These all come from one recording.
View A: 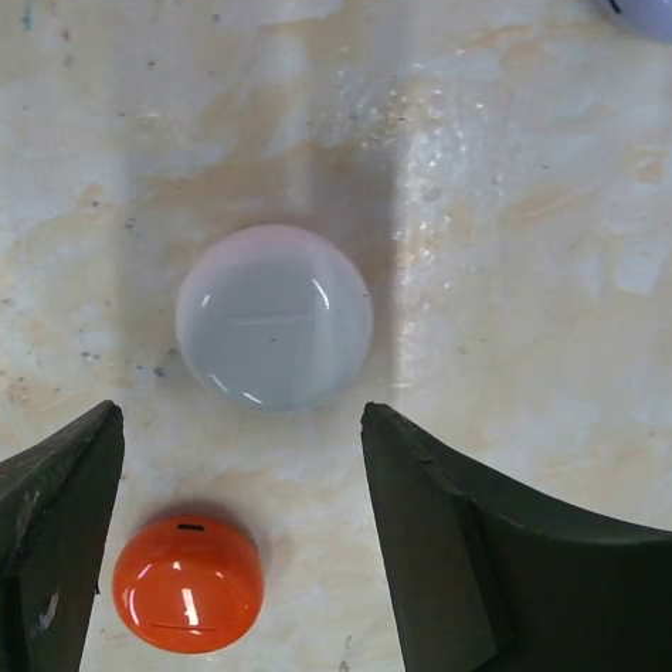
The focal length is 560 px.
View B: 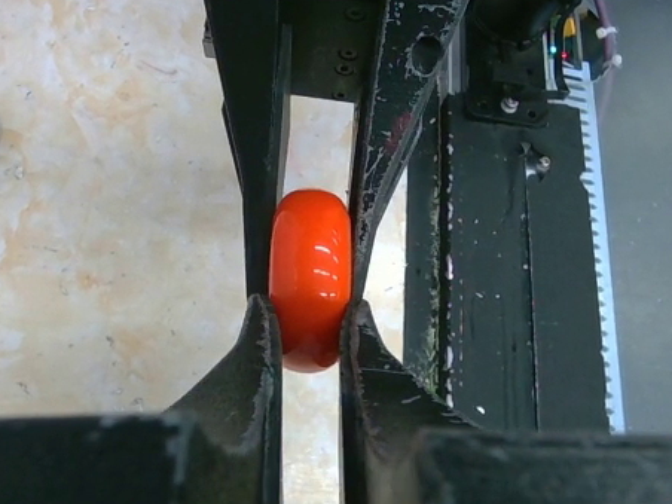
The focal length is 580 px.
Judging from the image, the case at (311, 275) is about 4.5 centimeters long.
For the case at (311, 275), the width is 2.0 centimeters.
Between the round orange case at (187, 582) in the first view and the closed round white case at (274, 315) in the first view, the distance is 9.2 centimeters.
